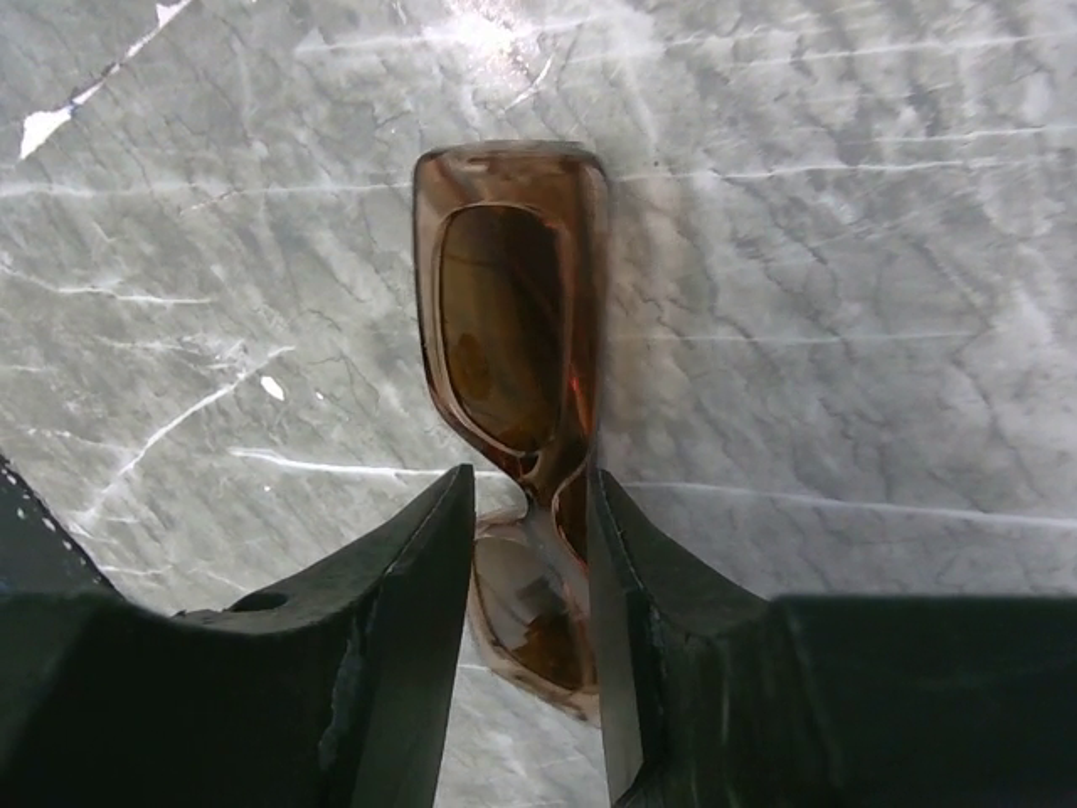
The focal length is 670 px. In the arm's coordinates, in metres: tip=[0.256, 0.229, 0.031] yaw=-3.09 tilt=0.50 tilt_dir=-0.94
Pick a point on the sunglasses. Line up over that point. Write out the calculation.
Sunglasses: at (505, 320)
Spot straight below the gripper: (527, 482)
Offset right in the image ≈ -0.002 m
Offset up in the image ≈ 0.040 m
Image right, in the arm's axes = (cos(yaw), sin(yaw)) = (cos(-3.09), sin(-3.09)) = (-0.999, -0.052)
Image up, in the arm's axes = (-sin(yaw), cos(yaw)) = (0.052, -0.999)
Move = offset right · image right + offset up · image up = -0.002 · (-0.999, -0.052) + 0.040 · (0.052, -0.999) = (0.004, -0.040) m
New position = tip + move = (0.256, 0.229) + (0.004, -0.040) = (0.260, 0.189) m
Distance to move = √(0.004² + (-0.040)²) = 0.040 m
Lined up already (within 0.02 m)? 0.040 ≥ 0.02, so no
